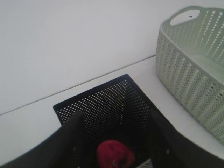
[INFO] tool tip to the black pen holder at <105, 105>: 5.5 centimetres
